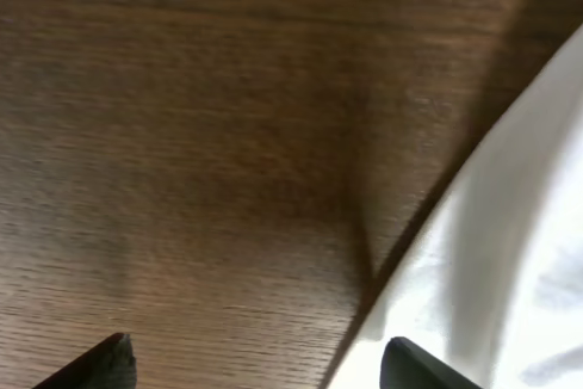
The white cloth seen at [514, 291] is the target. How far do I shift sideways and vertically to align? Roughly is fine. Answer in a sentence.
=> The horizontal and vertical correction to target the white cloth is 7 cm right and 1 cm up.
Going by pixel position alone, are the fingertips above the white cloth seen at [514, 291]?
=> No.
